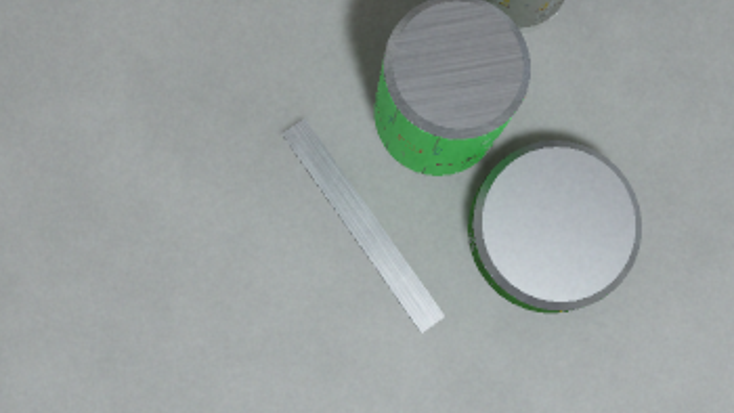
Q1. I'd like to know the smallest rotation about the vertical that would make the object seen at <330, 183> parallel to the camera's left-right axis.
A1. 55 degrees

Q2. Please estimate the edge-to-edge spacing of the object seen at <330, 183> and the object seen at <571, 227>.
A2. 0.028 meters

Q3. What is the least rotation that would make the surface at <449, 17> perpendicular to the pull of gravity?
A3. 0 degrees

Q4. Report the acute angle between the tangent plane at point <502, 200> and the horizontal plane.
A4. 0 degrees

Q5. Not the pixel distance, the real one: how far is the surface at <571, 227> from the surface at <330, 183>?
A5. 0.125 meters

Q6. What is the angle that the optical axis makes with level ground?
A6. 83 degrees

